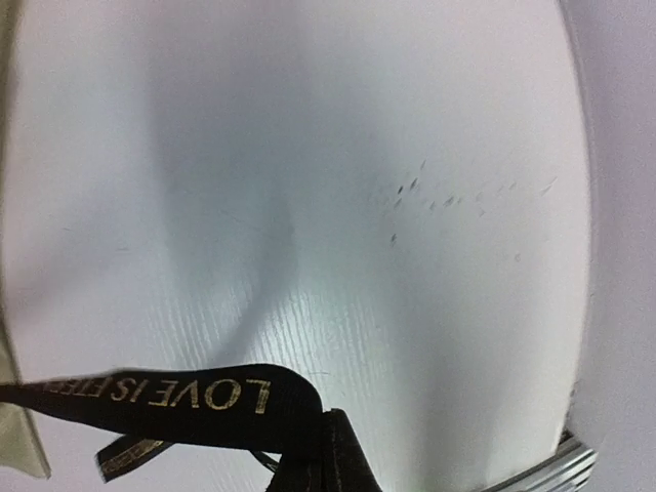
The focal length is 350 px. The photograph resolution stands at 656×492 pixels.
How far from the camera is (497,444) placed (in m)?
0.25

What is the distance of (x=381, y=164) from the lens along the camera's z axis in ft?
0.63

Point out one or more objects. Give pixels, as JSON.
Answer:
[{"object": "ribbon", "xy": [175, 395]}]

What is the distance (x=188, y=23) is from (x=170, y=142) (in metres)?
0.07

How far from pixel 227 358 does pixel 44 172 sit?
160mm

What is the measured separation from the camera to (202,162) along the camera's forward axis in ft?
0.59

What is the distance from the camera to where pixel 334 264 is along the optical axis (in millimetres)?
200

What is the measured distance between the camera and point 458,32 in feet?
0.60

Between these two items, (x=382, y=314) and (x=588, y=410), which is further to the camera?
(x=588, y=410)

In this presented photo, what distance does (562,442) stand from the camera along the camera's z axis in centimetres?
27.6

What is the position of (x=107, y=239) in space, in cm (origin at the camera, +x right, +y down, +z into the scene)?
(-12.2, -0.4, 17.8)

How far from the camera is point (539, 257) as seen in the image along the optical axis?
221 mm

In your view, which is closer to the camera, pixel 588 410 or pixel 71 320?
pixel 71 320

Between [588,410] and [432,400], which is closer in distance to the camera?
[432,400]

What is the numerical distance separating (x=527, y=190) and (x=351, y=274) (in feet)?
0.44

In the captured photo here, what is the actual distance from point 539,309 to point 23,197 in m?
0.36

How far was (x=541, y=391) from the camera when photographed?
248 mm

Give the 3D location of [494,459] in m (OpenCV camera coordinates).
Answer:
(0.160, 0.196, 0.258)
